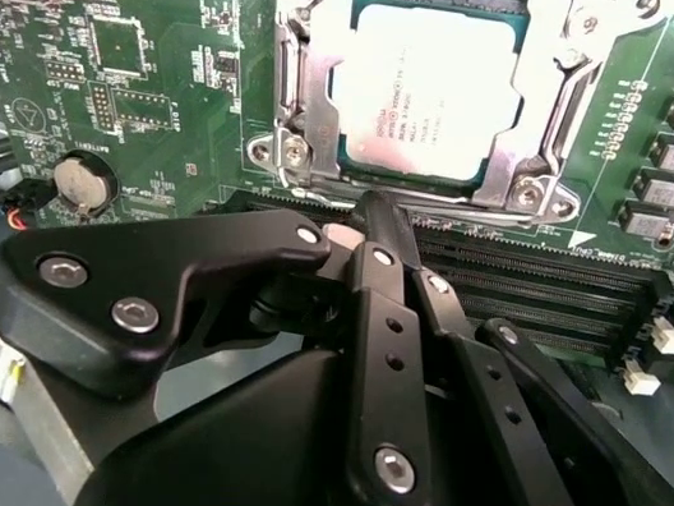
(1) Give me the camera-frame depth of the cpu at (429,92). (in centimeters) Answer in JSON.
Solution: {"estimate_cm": 13.5}
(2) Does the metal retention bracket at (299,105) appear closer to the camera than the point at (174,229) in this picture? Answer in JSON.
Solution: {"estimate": false}
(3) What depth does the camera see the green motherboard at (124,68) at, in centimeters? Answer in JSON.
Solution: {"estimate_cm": 15.9}
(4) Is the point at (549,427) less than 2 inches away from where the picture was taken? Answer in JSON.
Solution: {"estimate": false}
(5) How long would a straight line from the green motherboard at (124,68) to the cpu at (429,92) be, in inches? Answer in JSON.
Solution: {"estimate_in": 3.8}
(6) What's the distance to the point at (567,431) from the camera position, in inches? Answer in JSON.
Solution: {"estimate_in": 4.0}
